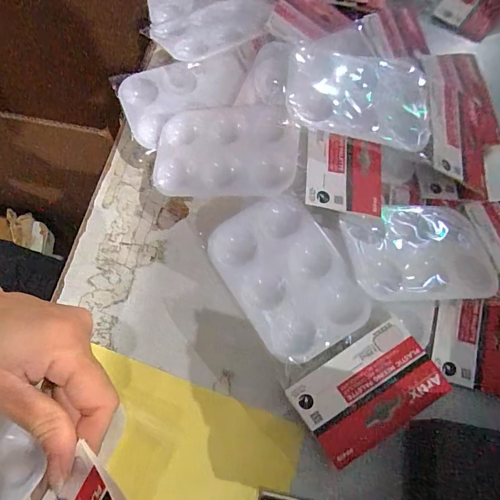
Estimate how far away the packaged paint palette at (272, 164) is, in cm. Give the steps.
Endpoints: (157, 145), (380, 165)
Physical size ≈ 18.7 cm
Apparent size = √((380 − 157)² + (165 − 145)²) = 224 px
Focal length ≈ 360 px
Distance = focal length × physical size ÷ apparent size = 360 × 18.7 ÷ 224 = 30.1 cm
